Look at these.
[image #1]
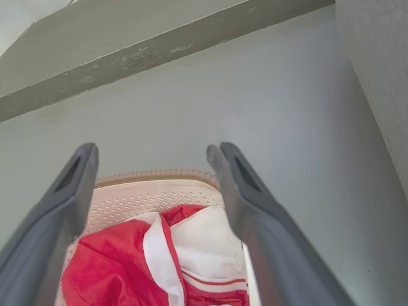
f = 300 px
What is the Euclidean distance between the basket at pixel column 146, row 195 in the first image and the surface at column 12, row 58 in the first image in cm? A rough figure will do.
60 cm
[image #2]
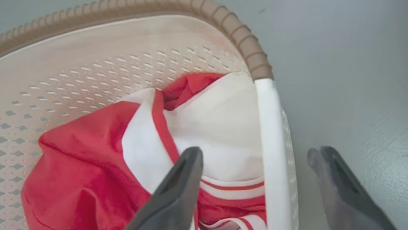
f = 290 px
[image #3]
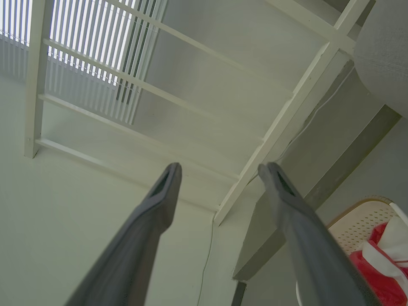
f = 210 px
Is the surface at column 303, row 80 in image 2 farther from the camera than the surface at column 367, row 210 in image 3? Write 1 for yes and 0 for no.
0
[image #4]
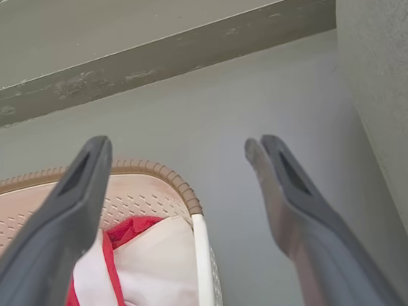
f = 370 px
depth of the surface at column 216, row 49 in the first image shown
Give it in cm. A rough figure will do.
60 cm
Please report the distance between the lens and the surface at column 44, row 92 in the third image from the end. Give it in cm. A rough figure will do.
28 cm
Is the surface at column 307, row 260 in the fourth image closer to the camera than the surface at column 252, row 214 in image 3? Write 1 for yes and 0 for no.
1
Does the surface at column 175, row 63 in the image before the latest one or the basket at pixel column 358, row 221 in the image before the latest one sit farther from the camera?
The surface at column 175, row 63 in the image before the latest one
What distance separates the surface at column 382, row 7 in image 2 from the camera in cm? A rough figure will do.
24 cm
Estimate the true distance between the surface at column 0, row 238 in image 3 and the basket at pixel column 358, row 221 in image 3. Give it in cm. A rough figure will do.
119 cm
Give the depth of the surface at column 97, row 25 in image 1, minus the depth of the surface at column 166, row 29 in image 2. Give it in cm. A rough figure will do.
45 cm
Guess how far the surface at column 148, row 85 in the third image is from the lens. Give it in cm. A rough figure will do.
73 cm
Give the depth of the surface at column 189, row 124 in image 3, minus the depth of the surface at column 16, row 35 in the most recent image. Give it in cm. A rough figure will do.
46 cm
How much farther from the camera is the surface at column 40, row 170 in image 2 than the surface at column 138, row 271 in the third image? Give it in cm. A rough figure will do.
22 cm
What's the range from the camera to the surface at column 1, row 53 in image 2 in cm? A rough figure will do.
22 cm
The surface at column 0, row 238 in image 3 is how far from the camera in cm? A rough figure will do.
78 cm
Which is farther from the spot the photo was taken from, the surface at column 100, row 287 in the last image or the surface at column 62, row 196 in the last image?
The surface at column 100, row 287 in the last image
